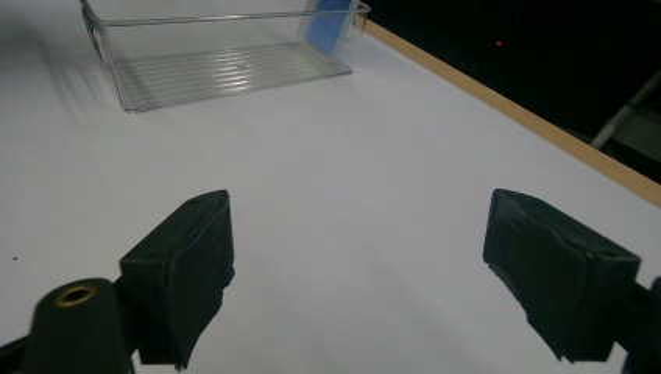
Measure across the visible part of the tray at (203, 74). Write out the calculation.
True size ≈ 24.4 cm
Edge pixels: (98, 56), (337, 56)
Size in pixels = 337 - 98 = 239 px
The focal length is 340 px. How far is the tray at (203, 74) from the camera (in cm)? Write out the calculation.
Distance = focal length × true size / size in pixels = 340 × 24.4 / 239 = 34.7 cm
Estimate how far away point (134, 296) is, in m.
0.062
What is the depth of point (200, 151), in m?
0.264
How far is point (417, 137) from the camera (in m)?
0.331
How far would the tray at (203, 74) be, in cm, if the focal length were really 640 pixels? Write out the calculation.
Distance = focal length × true size / size in pixels = 640 × 24.4 / 239 = 65.3 cm
